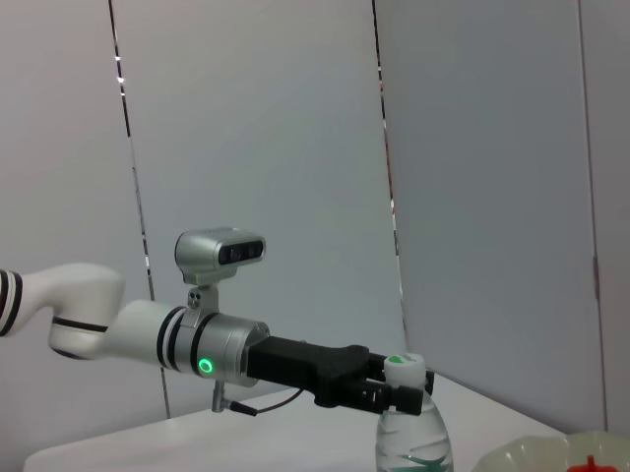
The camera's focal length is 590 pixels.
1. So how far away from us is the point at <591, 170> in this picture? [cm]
63.2 cm
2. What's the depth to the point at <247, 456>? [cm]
73.2 cm
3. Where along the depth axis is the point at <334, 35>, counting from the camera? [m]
0.960 m
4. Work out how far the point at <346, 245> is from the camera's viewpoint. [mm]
984 mm
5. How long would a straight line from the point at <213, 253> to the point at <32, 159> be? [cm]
45.2 cm
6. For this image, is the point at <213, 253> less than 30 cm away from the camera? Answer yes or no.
No
